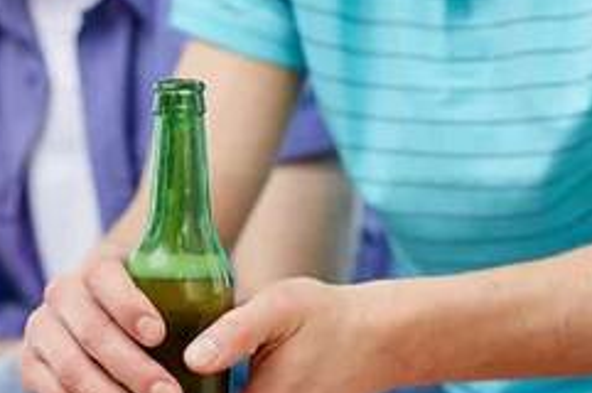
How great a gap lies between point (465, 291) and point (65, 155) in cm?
71

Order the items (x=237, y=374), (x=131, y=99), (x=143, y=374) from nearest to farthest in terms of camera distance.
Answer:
(x=143, y=374) → (x=237, y=374) → (x=131, y=99)

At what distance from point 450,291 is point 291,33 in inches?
13.9

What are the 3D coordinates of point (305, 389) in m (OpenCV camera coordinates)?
(0.00, 0.10, 0.84)

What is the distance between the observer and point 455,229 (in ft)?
3.79

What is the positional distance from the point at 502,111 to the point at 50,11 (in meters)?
0.61

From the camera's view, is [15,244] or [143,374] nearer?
[143,374]

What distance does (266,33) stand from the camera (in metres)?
1.19

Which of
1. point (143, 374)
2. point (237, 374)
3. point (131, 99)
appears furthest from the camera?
point (131, 99)

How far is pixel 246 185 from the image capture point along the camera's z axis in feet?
3.86

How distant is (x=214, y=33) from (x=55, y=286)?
13.9 inches

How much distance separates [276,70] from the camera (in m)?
1.20

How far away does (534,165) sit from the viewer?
1.10 m

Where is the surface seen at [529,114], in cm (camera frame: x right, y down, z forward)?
(15, -5, 111)

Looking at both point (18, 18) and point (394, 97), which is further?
point (18, 18)

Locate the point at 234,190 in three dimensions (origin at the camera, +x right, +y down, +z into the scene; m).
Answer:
(-0.04, 0.00, 1.17)

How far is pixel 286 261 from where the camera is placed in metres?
1.33

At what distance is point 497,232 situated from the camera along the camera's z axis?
115cm

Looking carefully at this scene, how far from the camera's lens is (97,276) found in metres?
0.84

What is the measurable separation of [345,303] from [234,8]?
0.39 m

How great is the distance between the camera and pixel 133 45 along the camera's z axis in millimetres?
1523

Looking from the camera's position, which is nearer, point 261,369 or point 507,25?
point 261,369

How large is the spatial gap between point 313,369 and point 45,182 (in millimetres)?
737
